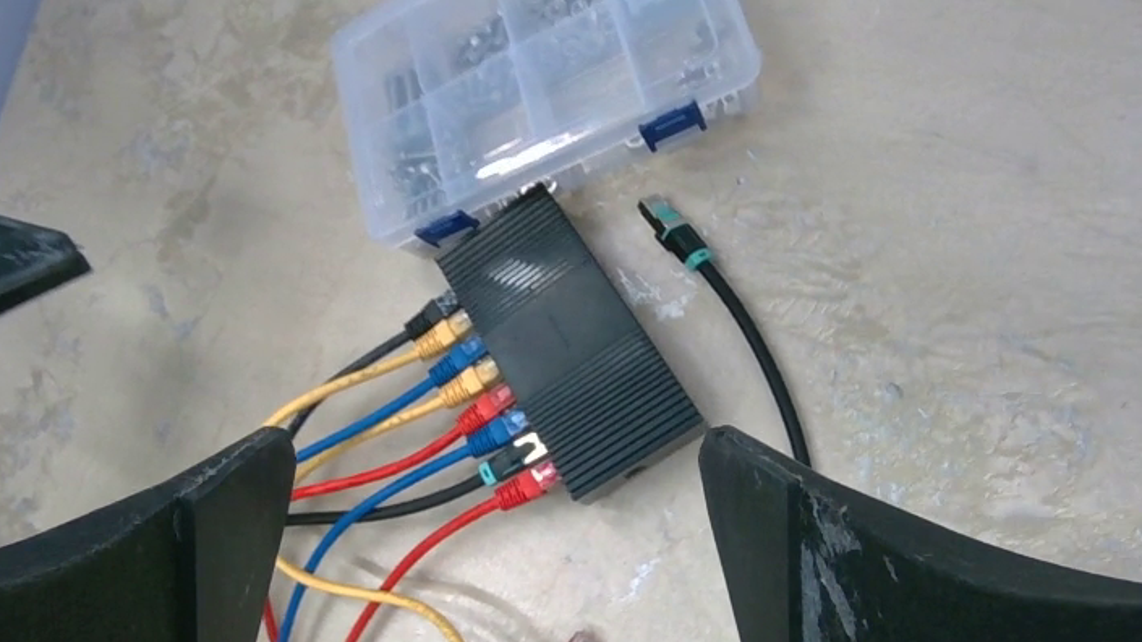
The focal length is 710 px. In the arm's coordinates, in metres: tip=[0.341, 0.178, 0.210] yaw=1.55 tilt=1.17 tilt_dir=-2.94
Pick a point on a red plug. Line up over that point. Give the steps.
Red plug: at (493, 404)
Spot straight below the gripper: (693, 539)
Gap right in the picture ≈ -0.082 m
Gap up in the picture ≈ 0.062 m
Picture right, in the arm's axes = (cos(yaw), sin(yaw)) = (cos(1.55), sin(1.55)) = (0.021, 1.000)
Picture up, in the arm's axes = (-sin(yaw), cos(yaw)) = (-1.000, 0.021)
Move = gap right × picture right + gap up × picture up = -0.082 × (0.021, 1.000) + 0.062 × (-1.000, 0.021) = (-0.064, -0.081) m
Goal = tip + move = (0.341, 0.178) + (-0.064, -0.081) = (0.277, 0.097) m
Length of the move = √((-0.064)² + (-0.081)²) = 0.103 m
Lined up before moving (within 0.02 m)? 0.103 ≥ 0.02, so no
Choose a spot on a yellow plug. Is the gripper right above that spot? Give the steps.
Yellow plug: at (449, 331)
Spot straight below the gripper: (693, 539)
Gap right in the picture ≈ -0.104 m
Gap up in the picture ≈ 0.101 m
Picture right, in the arm's axes = (cos(yaw), sin(yaw)) = (cos(1.55), sin(1.55)) = (0.021, 1.000)
Picture up, in the arm's axes = (-sin(yaw), cos(yaw)) = (-1.000, 0.021)
Move = gap right × picture right + gap up × picture up = -0.104 × (0.021, 1.000) + 0.101 × (-1.000, 0.021) = (-0.103, -0.102) m
Goal = tip + move = (0.341, 0.178) + (-0.103, -0.102) = (0.238, 0.076) m
Length of the move = √((-0.103)² + (-0.102)²) = 0.145 m
Lined up (within 0.02 m)? 0.145 ≥ 0.02, so no
